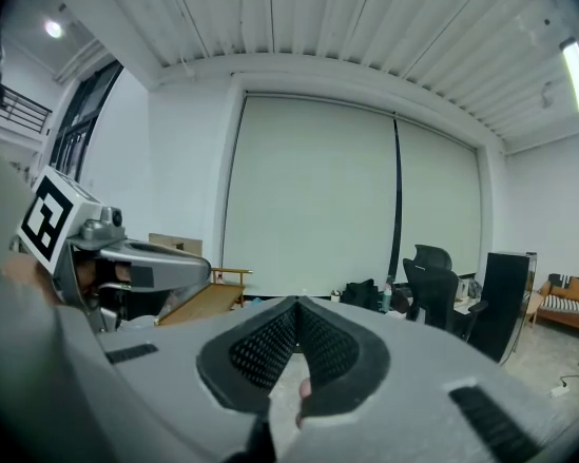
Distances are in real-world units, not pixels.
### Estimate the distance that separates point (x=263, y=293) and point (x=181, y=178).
about 131 cm

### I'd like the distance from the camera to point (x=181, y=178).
about 126 cm

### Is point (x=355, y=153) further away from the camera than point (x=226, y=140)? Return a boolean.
true

